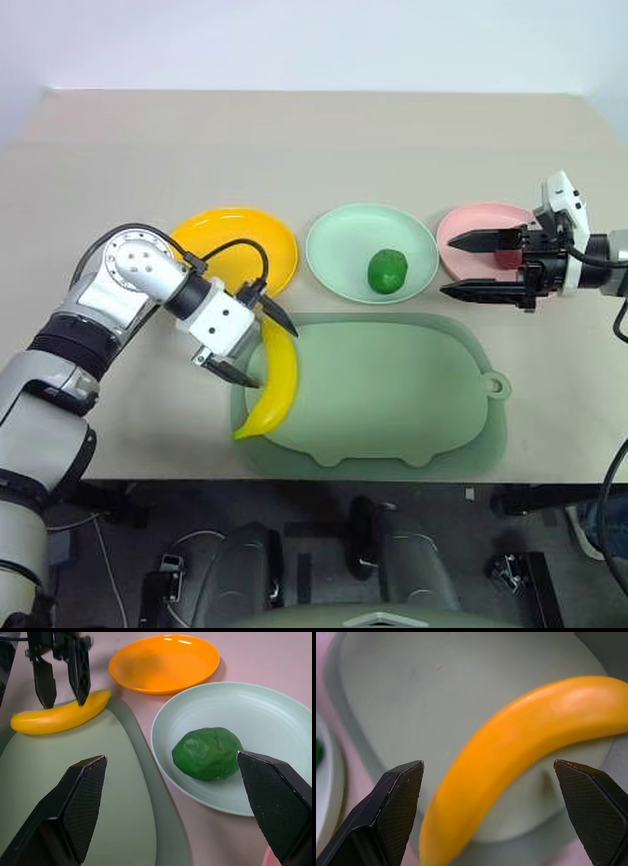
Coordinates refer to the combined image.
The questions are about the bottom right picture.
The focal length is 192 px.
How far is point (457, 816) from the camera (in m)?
0.099
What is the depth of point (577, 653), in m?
0.122
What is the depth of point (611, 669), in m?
0.112
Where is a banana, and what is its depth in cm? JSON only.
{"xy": [521, 749], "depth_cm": 9.6}
